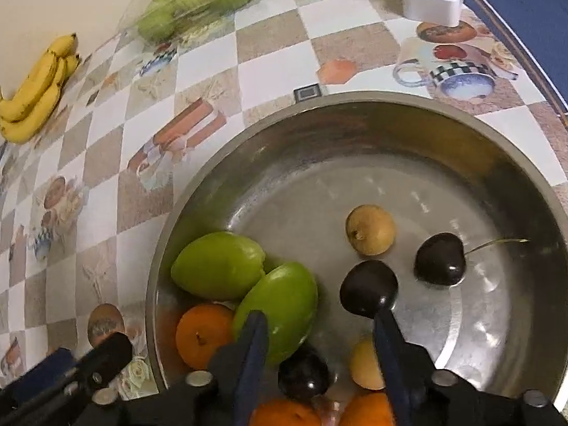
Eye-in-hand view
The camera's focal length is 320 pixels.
Ranking the green fruit located at 220,266 and the steel bowl by depth, the farther comes out as the steel bowl.
In reality, the small yellow-brown round fruit located at 369,226 is 1.0 inches wide.
Depth comparison of the white stand located at 424,3 and the small yellow-brown round fruit located at 369,226: the farther is the white stand.
